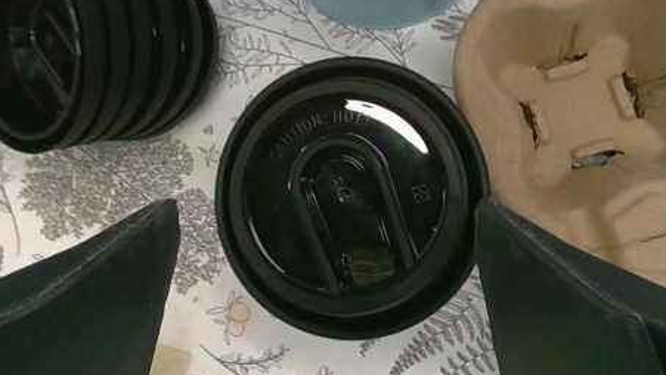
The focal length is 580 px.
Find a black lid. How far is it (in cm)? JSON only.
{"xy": [353, 185], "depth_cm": 17.6}
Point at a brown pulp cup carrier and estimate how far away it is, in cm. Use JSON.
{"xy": [613, 89], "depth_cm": 24.9}
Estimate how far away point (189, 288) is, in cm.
28.7
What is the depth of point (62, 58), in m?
0.235
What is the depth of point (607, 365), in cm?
7.8
